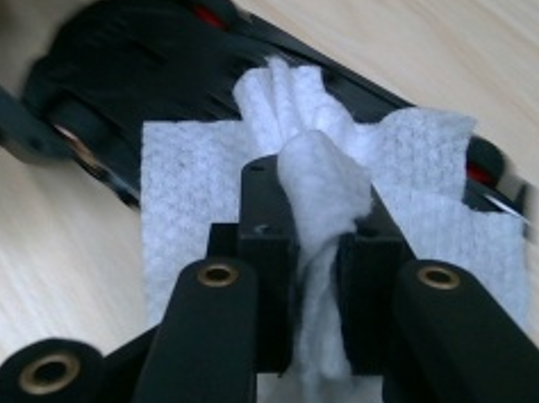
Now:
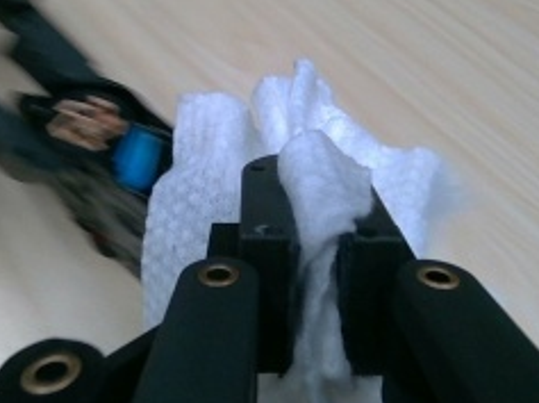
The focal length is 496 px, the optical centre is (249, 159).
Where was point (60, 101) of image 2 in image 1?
moved
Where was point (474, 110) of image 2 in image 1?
out of view
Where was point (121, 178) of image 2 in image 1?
moved
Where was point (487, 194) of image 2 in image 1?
out of view
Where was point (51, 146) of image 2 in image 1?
moved
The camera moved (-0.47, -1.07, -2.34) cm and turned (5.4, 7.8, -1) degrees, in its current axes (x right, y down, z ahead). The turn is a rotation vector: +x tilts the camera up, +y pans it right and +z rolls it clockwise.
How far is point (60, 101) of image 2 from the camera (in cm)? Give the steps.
In image 1: it moved, so can't triangulate
Estimated depth ≈ 13.9 cm
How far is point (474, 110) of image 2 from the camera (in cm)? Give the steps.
In image 1: out of view, so can't triangulate
Estimated depth ≈ 24.4 cm
